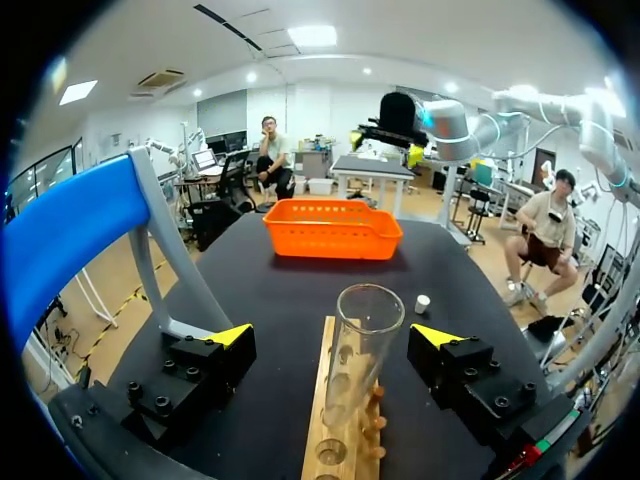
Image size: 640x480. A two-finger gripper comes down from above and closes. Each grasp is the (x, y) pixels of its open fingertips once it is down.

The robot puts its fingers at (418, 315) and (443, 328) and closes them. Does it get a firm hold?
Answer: No

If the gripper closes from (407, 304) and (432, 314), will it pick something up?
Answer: Yes

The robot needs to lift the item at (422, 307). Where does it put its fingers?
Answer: [[409, 304], [431, 312]]

